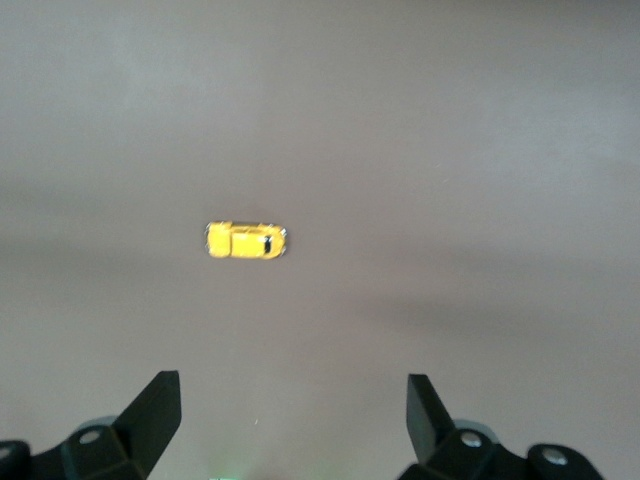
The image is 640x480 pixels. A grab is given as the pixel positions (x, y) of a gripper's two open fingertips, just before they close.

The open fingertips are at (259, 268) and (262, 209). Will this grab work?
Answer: Yes

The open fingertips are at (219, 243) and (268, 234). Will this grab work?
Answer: No

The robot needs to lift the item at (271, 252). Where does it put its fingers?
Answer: [[245, 218], [246, 259]]

